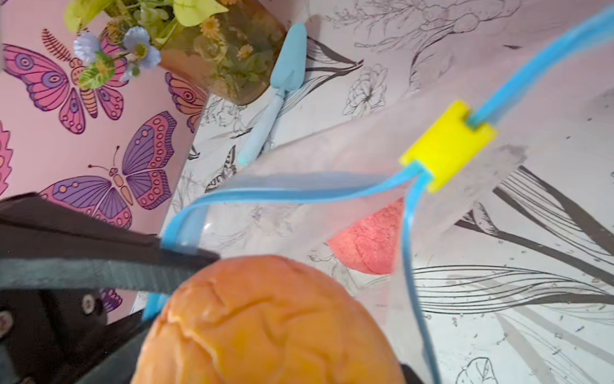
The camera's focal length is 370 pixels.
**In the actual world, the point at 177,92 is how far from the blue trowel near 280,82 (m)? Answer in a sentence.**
They're about 0.304 m apart.

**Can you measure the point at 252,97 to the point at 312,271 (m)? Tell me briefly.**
Straight line: 0.513 m.

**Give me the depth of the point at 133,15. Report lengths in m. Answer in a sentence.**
The depth is 0.444 m.

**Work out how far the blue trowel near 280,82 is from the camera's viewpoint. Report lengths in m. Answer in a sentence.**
I'd say 0.520 m.

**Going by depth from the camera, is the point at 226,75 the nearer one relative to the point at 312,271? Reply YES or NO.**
NO

